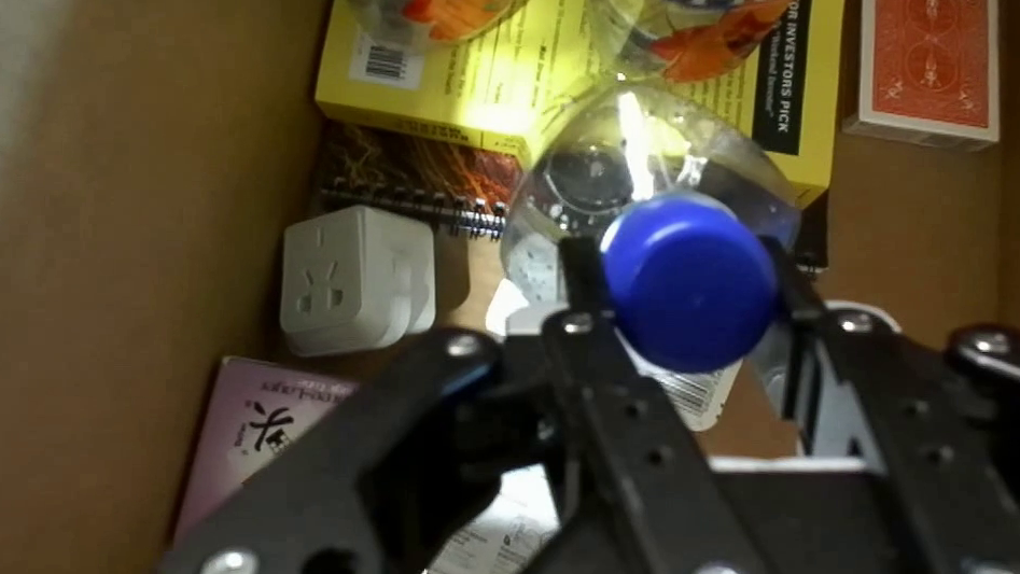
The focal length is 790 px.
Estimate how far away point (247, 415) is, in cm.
25.8
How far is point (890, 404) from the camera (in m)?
0.100
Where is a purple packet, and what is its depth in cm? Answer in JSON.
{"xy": [259, 430], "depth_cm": 25.7}
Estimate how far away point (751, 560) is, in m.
0.072
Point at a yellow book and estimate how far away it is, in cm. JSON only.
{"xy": [486, 85], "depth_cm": 30.9}
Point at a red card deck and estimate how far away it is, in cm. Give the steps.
Position in the image: (928, 44)
Opposite edges: (859, 37), (998, 50)
Size in pixels = √((998 - 859)² + (50 - 37)²) = 140 px
Real size ≈ 6.4 cm
Depth = focal length · real size / size in pixels = 790 · 6.4 / 140 = 36.1 cm
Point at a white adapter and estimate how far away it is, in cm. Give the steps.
Position in the image: (357, 280)
Opposite edges: (281, 282), (434, 278)
Size in pixels = √((434 - 281)² + (282 - 278)²) = 153 px
Real size ≈ 5.6 cm
Depth = focal length · real size / size in pixels = 790 · 5.6 / 153 = 28.9 cm
